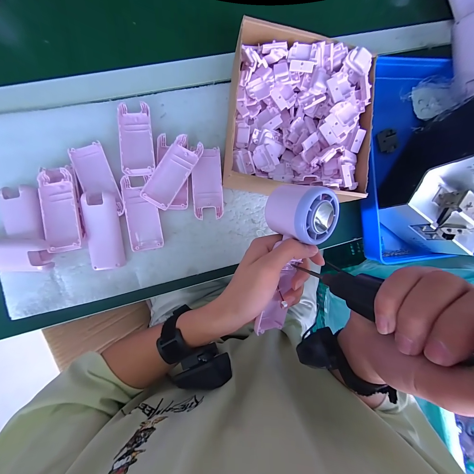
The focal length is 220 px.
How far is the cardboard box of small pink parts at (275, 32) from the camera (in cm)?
31.7
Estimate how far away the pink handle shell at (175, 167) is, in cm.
30.5
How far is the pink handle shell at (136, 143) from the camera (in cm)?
30.6
